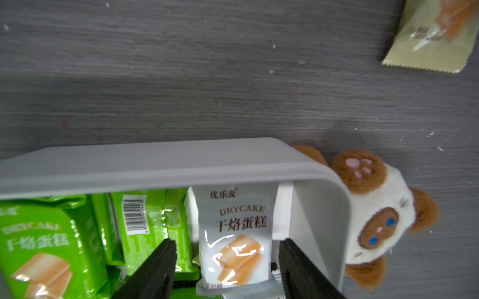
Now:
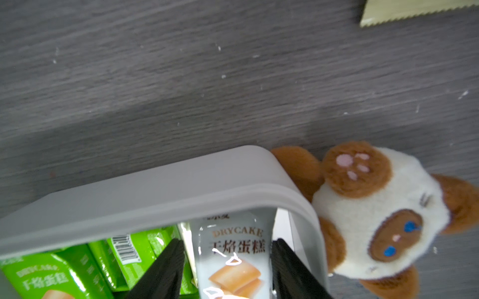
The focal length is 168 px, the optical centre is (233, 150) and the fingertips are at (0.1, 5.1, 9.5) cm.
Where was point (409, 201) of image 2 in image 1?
[393, 201]
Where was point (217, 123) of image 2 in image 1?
[255, 112]
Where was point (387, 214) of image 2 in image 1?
[377, 209]
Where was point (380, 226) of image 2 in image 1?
[370, 218]
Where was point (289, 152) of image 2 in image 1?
[308, 150]
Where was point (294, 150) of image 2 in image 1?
[310, 150]
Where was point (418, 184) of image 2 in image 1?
[400, 189]
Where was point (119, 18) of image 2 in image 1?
out of view
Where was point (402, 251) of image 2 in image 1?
[381, 241]
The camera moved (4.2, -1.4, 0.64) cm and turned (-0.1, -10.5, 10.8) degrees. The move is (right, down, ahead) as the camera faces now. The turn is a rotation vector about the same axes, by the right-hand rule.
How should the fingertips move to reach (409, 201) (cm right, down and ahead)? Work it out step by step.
In image 1: (393, 201)
Lens distortion: small
Without the rotation = (393, 201) rotated by (0.1, 10.5, -10.8) degrees = (474, 171)
Parallax in x = 474 - 409 = 65 px
Pixels from centre = 474 - 233 = 241 px
Depth = (focal length * move right - pixels from centre * move ahead) / parallax = (168 * 4.2 - 241 * 0.64) / 65 = (705.6 - 154.24) / 65 = 551.36 / 65 = 8.5 cm
Right of the camera: about 8.9 cm
Down from the camera: about 2.4 cm
From the fingertips = (right, down, depth) - fingertips = (8.9, 2.4, 8.5) - (0.1, 5.1, 9.5) = (8.8, -2.7, -1.0) cm
Would the fingertips close on that exact spot? no
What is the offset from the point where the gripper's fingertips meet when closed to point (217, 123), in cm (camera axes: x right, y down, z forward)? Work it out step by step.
In image 1: (255, 112)
Lens distortion: small
Without the rotation = (255, 112) rotated by (0.1, 10.5, -10.8) degrees = (279, 104)
Parallax in x = 279 - 217 = 62 px
Pixels from centre = 279 - 233 = 46 px
Depth = (focal length * move right - pixels from centre * move ahead) / parallax = (168 * 4.2 - 46 * 0.64) / 62 = (705.6 - 29.44) / 62 = 676.16 / 62 = 10.9 cm
Right of the camera: about -1.0 cm
Down from the camera: about -1.6 cm
From the fingertips = (right, down, depth) - fingertips = (-1.0, -1.6, 10.9) - (0.1, 5.1, 9.5) = (-1.1, -6.7, 1.4) cm
Would the fingertips close on that exact spot? no
